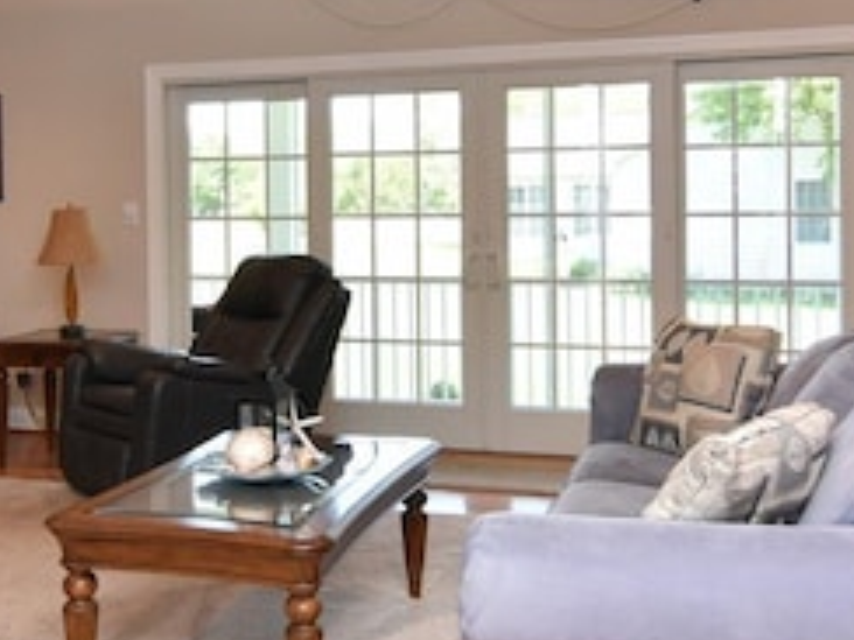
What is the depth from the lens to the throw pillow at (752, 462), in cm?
213.1
